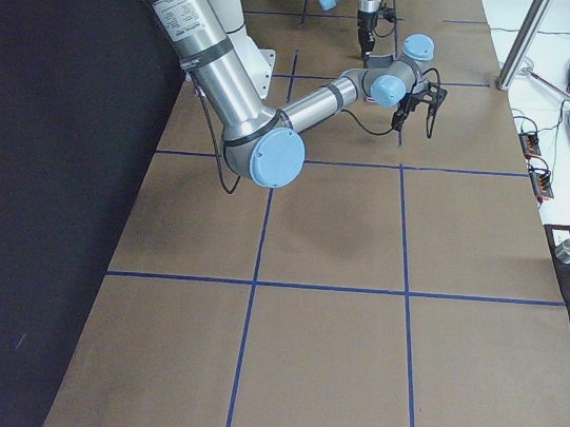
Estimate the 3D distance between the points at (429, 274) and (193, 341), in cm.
61.7
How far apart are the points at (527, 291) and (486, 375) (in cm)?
24.8
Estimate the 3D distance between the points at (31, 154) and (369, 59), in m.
1.119
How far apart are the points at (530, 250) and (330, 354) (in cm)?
61.5
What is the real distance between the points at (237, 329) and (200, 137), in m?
0.638
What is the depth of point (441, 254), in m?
1.068
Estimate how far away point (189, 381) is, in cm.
89.0
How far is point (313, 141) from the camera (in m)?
1.295
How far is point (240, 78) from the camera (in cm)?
67.3
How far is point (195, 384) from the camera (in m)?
0.888
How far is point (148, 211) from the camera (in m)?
1.141
